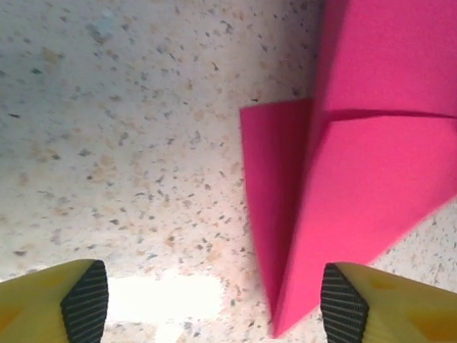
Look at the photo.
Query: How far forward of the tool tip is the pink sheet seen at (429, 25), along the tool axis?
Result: About 0.083 metres along the axis.
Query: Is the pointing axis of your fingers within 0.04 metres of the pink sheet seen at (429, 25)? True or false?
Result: false
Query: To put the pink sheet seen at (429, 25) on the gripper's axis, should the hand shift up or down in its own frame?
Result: Move up.
